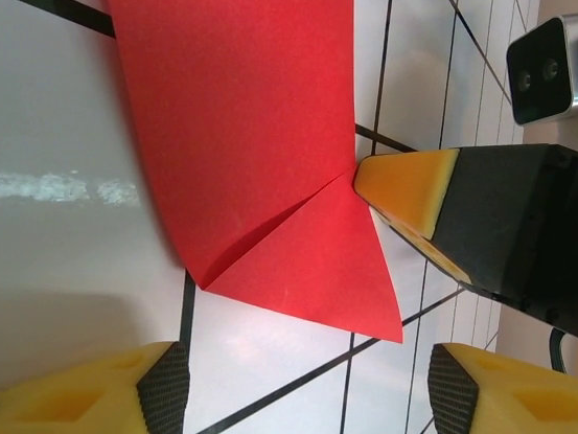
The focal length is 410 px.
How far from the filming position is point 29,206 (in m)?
0.075

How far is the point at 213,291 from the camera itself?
11.2cm

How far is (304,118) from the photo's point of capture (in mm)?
135

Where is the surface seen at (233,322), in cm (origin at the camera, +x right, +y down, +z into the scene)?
(-1.6, 3.1, 12.3)

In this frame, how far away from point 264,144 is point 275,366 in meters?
0.076

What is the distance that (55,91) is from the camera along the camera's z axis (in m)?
0.076

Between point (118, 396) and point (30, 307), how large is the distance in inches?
0.99

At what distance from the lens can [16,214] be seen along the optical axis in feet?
0.241

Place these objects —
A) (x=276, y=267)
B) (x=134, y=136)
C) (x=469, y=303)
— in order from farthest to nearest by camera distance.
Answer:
(x=469, y=303)
(x=276, y=267)
(x=134, y=136)

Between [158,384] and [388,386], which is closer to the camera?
[158,384]

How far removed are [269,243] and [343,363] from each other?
8.7 cm

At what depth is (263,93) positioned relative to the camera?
0.387 ft

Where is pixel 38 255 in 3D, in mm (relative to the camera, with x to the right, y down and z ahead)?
(-46, 7, 77)

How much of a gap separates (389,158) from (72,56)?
11.7 cm

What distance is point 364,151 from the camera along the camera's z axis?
0.179 metres

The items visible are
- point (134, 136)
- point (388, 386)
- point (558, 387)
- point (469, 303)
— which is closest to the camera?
point (558, 387)

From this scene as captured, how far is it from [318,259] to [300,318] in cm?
2.2

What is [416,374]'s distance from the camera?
0.282 m

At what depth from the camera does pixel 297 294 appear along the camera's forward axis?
14.4 centimetres

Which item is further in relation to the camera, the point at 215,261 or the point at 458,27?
the point at 458,27

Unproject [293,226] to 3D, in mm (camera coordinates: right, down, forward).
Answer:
(1, 3, 137)

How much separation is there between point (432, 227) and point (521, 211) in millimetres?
31

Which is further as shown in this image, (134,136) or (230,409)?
(230,409)
